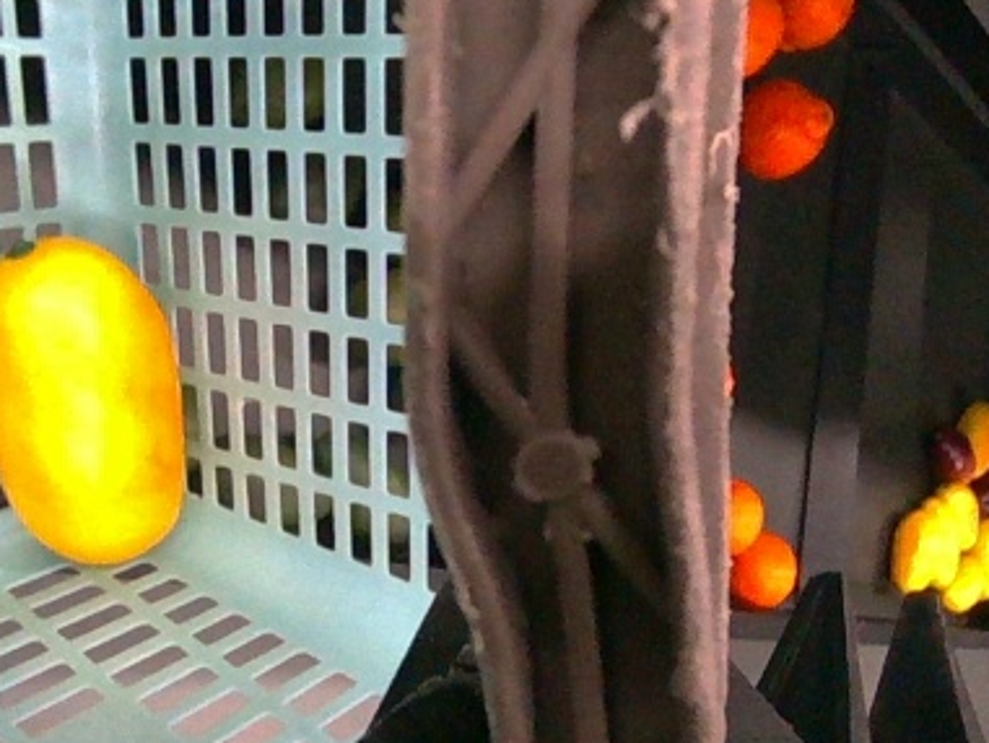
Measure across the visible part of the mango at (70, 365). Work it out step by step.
True span ≈ 10.3 cm
Edge pixels: (45, 237), (111, 566)
Span in pixels = √((111 − 45)² + (566 − 237)²) = 336 px
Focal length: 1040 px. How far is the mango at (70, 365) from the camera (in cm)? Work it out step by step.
Depth = focal length × true span ÷ span in pixels = 1040 × 10.3 ÷ 336 = 31.9 cm
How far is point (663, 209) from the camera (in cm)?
6.7
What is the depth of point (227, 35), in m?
0.306
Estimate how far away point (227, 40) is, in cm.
30.6
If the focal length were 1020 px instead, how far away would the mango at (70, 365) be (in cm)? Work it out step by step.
Depth = focal length × true span ÷ span in pixels = 1020 × 10.3 ÷ 336 = 31.3 cm
